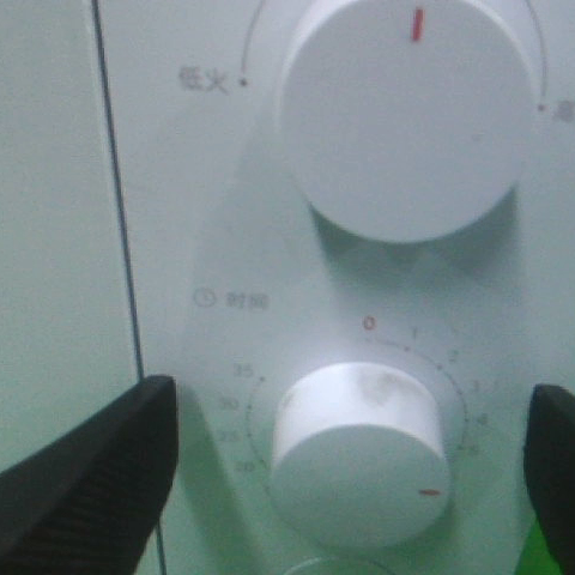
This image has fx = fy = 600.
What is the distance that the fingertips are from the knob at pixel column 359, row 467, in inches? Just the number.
0.4

